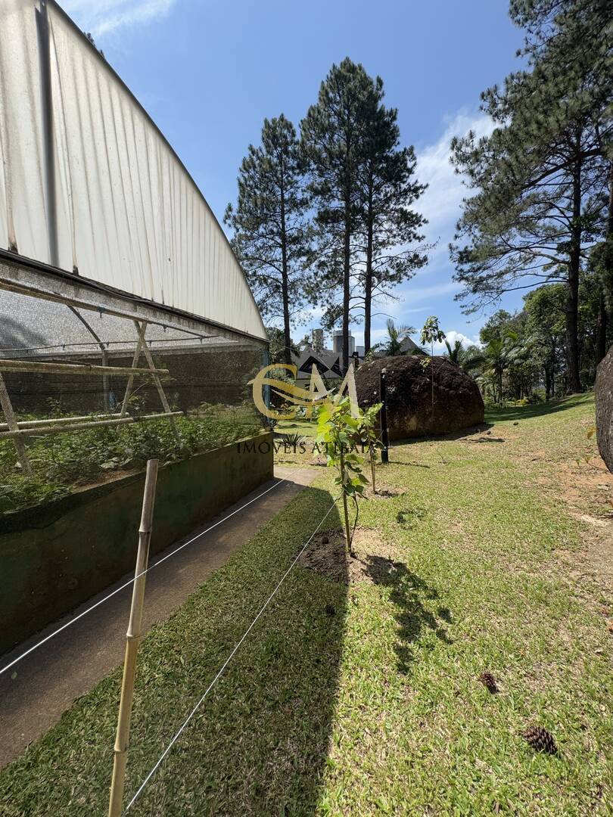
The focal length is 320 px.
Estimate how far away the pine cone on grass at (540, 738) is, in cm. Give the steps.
Endpoints: (527, 728), (555, 754)
Actual size ~ 16.2 cm
Apparent size = sqrt((555 - 527)**2 + (754 - 728)**2) = 38 px
Depth = focal length * actual size / apparent size = 320 * 16.2 / 38 = 136.4 cm
